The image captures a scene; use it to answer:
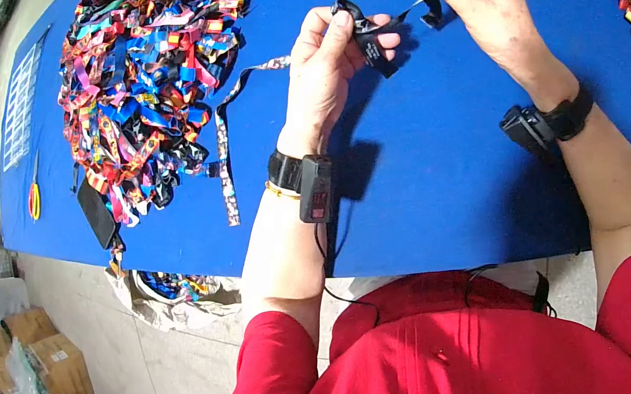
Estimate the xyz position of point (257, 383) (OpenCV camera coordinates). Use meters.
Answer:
(-0.057, 0.172, 0.258)

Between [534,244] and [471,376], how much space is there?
21.3 cm

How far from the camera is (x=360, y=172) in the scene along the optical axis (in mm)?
390

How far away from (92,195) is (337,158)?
1.755ft

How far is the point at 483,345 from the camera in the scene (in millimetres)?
236

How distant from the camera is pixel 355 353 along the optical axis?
272 millimetres

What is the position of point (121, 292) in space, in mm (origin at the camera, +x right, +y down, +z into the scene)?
(-720, 353, 985)

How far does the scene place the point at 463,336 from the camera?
25.2cm

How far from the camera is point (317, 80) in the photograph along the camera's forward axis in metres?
0.29

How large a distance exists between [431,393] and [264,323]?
0.19m

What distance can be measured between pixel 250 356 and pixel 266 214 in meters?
0.16

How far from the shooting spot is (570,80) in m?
0.20

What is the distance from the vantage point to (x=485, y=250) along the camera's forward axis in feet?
1.17

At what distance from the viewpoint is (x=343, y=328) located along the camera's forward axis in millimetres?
479

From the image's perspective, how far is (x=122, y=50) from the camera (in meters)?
0.42

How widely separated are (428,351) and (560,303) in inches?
41.38

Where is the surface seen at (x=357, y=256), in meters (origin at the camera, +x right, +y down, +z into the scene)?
(0.052, 0.076, 0.398)
